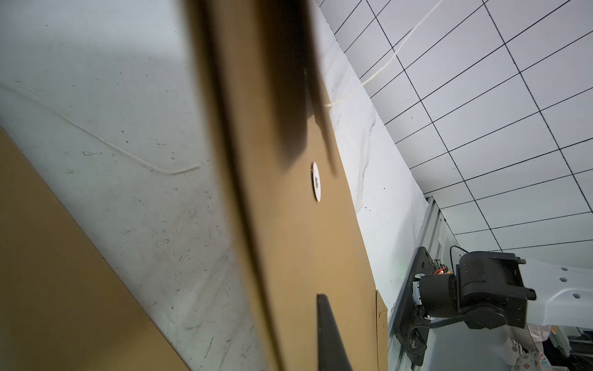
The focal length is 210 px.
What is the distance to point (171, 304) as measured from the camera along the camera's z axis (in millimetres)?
159

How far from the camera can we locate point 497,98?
0.433 metres

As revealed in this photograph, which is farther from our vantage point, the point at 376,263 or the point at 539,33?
the point at 539,33

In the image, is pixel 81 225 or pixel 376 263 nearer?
pixel 81 225

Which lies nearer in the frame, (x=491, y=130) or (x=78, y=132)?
(x=78, y=132)

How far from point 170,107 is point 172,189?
0.269ft

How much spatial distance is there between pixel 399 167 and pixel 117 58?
0.527 metres

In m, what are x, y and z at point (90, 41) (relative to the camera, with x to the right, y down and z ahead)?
(-0.191, -0.119, 0.183)

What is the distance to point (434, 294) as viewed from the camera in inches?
13.30

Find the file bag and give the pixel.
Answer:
(288,250)

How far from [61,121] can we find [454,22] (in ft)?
2.042

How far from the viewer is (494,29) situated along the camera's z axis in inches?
15.75

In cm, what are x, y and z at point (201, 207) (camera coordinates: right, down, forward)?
(-9.9, 1.8, 19.6)

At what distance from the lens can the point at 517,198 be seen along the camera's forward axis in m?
0.477

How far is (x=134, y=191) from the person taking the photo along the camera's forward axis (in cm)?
16.8

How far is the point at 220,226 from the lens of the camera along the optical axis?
201mm

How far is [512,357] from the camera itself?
53.7 cm
